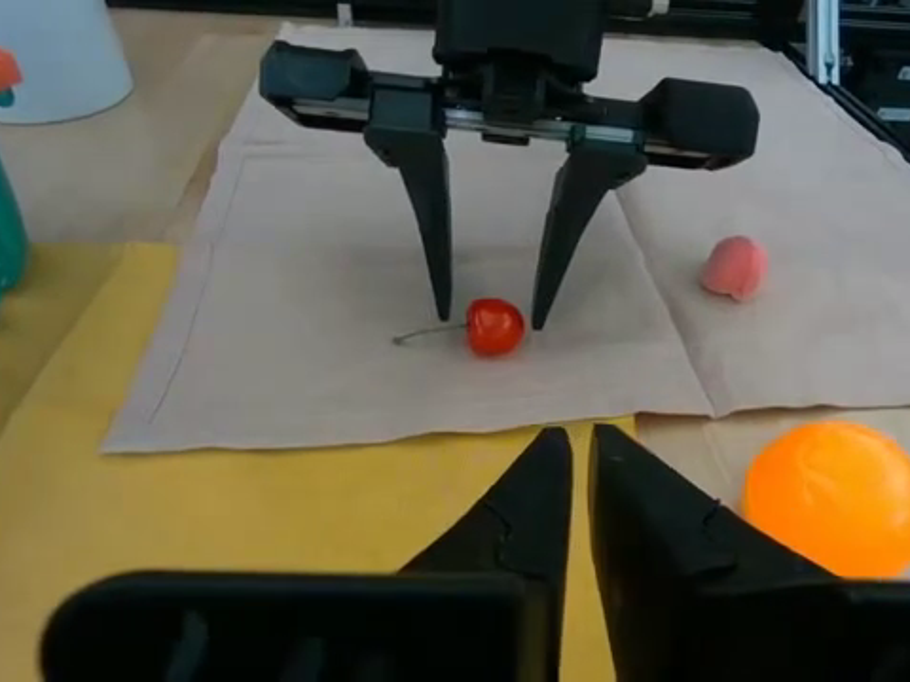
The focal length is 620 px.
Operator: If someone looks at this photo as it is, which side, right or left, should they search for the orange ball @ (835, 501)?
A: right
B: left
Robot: A
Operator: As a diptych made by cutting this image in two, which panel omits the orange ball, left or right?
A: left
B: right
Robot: A
